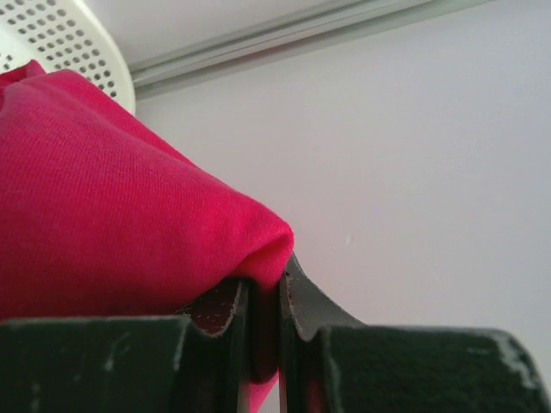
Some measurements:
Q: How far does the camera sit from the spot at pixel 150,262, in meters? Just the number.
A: 0.107
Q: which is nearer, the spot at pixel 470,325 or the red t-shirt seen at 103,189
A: red t-shirt seen at 103,189
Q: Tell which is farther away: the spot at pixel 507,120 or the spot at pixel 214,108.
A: spot at pixel 214,108
